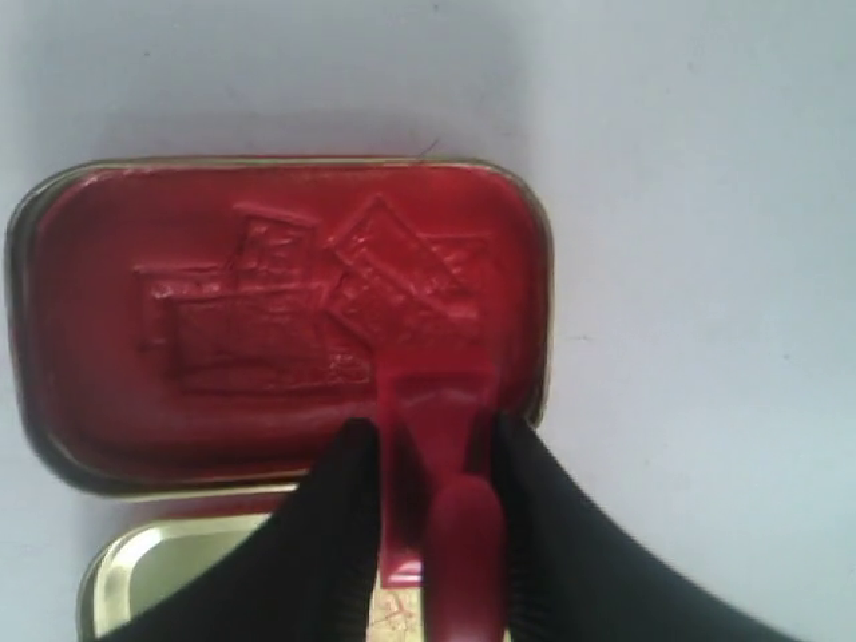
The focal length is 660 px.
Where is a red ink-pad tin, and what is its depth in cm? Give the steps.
Location: (206, 306)
Endpoints: (273, 158), (290, 478)
Apparent size = sqrt((290 - 273)^2 + (478 - 158)^2) = 320 px
Real size: about 8.7 cm
Distance from the camera = focal length * real size / apparent size = 660 * 8.7 / 320 = 17.9 cm
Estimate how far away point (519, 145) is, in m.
0.184
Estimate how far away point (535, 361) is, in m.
0.185
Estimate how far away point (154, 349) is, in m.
0.178
